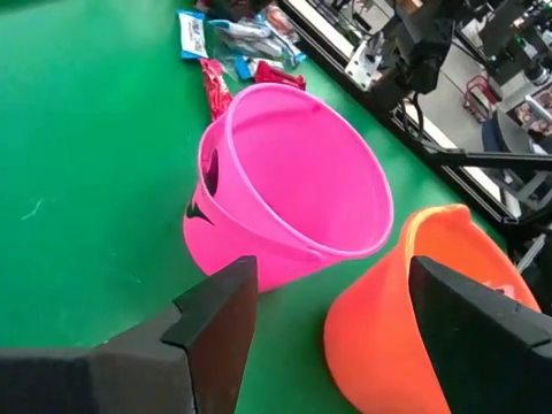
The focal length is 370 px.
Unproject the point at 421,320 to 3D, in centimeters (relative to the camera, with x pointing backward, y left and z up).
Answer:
(-9.5, -3.8, -3.0)

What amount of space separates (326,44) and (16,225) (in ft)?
1.814

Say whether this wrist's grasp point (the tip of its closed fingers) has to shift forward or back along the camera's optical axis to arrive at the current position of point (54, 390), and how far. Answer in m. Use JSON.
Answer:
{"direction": "back", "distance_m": 0.071}

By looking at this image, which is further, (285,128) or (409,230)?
(285,128)

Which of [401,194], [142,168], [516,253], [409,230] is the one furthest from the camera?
[516,253]

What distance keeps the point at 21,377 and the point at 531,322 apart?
0.246 feet

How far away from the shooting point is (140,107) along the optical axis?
14.08 inches

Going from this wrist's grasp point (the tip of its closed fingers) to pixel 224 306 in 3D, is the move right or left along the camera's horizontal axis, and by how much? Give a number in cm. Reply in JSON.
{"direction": "left", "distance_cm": 2.9}

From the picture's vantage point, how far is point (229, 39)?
48.2 cm

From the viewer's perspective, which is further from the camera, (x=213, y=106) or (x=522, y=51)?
(x=522, y=51)

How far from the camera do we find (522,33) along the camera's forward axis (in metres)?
1.391

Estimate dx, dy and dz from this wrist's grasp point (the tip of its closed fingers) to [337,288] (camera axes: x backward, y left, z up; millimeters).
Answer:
(-267, -44, -62)

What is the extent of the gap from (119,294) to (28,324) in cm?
5.2

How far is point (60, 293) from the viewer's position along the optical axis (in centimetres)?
24.4

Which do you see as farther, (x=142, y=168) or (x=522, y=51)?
(x=522, y=51)

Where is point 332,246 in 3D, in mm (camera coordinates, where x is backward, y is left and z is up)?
(-318, -49, -34)

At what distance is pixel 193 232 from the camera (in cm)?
29.1

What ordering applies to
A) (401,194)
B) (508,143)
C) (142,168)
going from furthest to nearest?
(508,143) → (401,194) → (142,168)

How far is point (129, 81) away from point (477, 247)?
357mm

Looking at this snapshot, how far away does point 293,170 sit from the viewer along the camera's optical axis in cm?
35.3

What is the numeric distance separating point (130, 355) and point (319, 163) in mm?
306

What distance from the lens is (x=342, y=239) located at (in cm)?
31.0

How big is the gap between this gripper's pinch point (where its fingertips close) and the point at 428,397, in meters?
0.175

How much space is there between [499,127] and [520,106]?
4.476 feet

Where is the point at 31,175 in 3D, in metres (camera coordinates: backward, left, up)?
(-0.272, 0.170, 0.022)

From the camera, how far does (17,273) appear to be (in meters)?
0.238

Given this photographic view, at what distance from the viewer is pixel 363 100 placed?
0.620m
